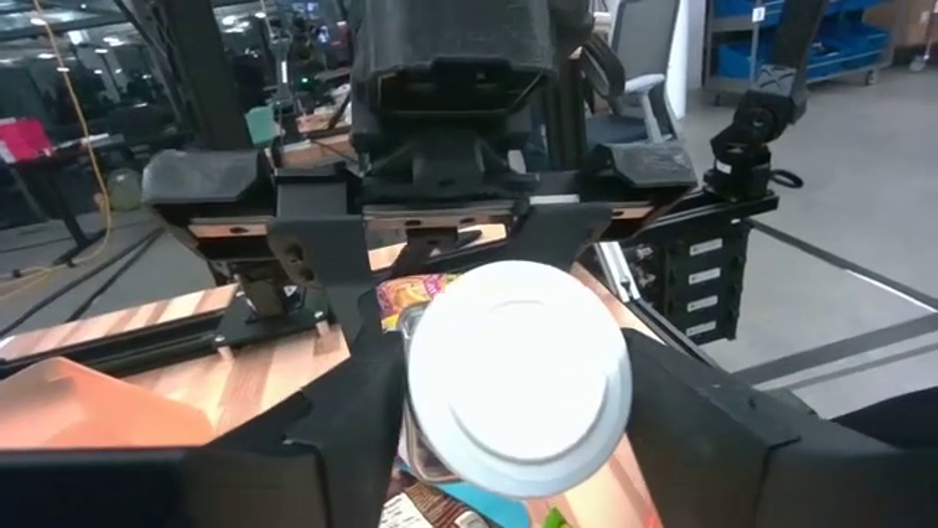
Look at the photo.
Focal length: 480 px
To fit around the white lid at (x=516, y=373), the fingers should spread 4.4 cm.
The white lid at (x=516, y=373) has a depth from the camera of 9.1 cm.
